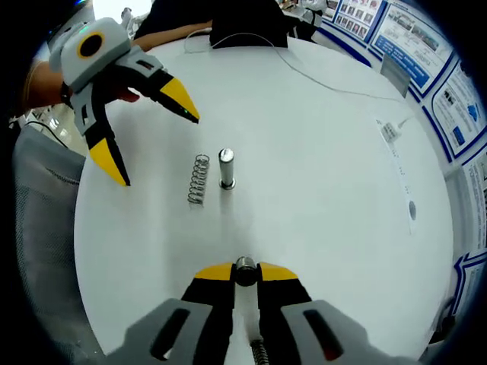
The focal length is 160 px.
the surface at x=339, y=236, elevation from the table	0 millimeters
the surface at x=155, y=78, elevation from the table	88 millimeters
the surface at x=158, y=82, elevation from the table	86 millimeters
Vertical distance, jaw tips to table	22 millimeters
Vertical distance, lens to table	160 millimeters
